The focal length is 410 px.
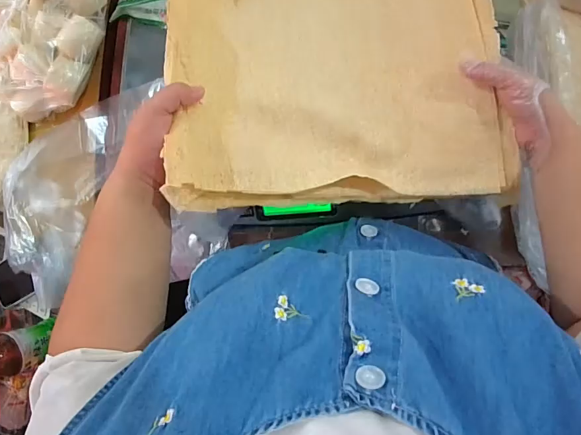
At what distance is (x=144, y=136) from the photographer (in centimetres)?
34.0

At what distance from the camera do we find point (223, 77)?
0.386 meters

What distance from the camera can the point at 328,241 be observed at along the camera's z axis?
16.79 inches

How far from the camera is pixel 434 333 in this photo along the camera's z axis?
23.7 cm

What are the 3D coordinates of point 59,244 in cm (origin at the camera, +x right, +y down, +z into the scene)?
(-35.1, 3.8, 54.3)

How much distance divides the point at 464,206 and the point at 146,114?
38.7 cm

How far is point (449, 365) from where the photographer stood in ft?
0.706

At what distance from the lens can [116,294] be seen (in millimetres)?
333

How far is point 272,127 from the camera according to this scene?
0.394m

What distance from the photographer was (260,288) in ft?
0.881

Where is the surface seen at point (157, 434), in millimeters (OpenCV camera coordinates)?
(-70, 115, 185)

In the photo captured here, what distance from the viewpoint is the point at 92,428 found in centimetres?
19.8

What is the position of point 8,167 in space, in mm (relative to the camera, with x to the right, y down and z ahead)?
(-492, -96, 581)

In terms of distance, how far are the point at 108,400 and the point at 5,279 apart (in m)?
0.615

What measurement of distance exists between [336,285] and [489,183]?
0.688 ft

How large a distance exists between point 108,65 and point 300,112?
0.399m

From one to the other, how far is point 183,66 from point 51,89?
0.296m

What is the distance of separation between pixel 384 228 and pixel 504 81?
0.201 meters
